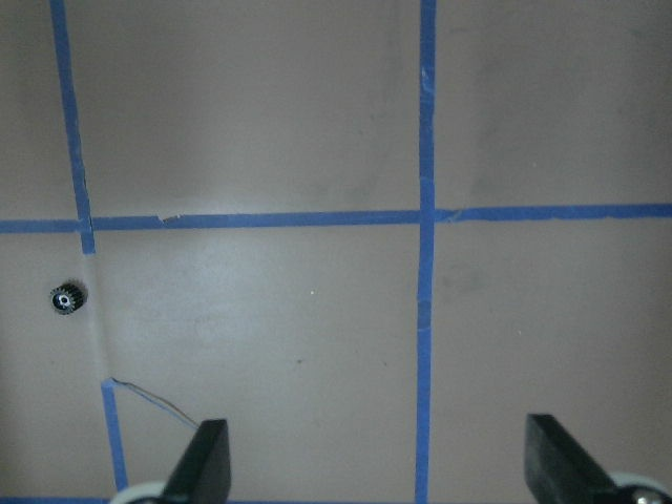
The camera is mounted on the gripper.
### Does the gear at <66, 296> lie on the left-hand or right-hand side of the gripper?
Left.

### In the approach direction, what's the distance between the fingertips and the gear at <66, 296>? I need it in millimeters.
204 millimeters.

